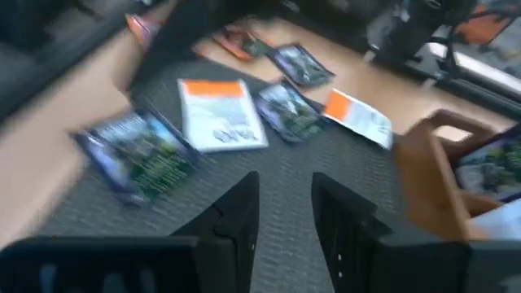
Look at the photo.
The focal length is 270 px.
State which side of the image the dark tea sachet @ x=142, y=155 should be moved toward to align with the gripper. right
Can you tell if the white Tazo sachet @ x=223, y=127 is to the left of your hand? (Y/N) Y
